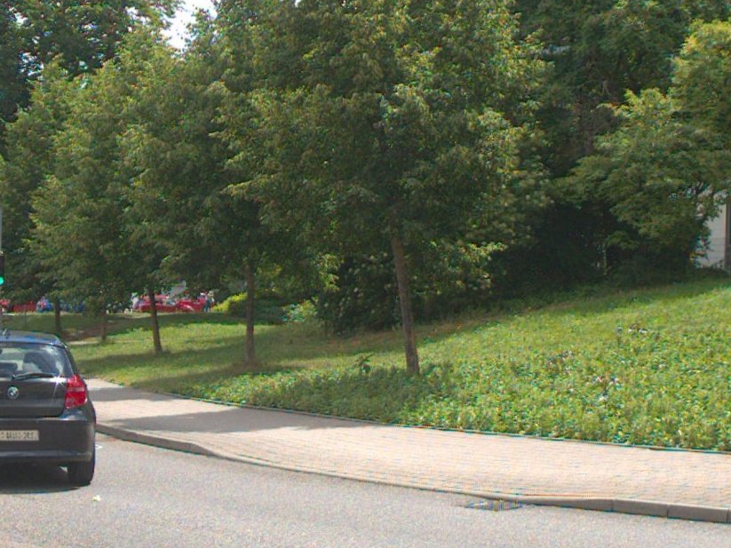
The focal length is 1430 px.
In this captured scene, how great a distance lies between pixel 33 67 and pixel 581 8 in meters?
40.3

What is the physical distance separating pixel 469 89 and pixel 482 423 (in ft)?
20.6

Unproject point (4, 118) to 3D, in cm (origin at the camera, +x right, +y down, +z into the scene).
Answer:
(-1698, -701, 6651)

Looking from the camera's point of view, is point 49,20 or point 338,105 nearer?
point 338,105

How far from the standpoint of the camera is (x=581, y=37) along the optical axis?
3769cm

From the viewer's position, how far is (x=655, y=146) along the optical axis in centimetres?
3379

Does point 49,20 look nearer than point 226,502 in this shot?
No

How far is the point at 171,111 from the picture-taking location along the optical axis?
31760 millimetres

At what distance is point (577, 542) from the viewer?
1033 centimetres

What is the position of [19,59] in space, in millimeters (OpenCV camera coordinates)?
(-16031, -9502, 65536)

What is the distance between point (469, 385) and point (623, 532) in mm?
11453

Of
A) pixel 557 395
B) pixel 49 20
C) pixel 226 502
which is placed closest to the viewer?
pixel 226 502

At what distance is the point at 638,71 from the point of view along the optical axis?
40.5 meters

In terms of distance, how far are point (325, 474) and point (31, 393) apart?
3643mm

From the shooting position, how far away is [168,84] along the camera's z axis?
32162 millimetres

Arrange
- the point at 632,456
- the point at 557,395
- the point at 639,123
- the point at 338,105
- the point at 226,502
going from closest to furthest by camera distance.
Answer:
the point at 226,502, the point at 632,456, the point at 557,395, the point at 338,105, the point at 639,123

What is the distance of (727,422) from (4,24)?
175 feet

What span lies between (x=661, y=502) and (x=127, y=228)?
27992 mm

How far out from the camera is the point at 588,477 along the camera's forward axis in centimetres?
1369

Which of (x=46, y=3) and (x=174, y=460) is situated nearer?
(x=174, y=460)

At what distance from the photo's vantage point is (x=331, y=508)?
12.0 metres

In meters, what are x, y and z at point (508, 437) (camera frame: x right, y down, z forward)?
(1.69, 1.86, 17.40)

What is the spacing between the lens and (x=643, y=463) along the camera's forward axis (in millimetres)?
14434
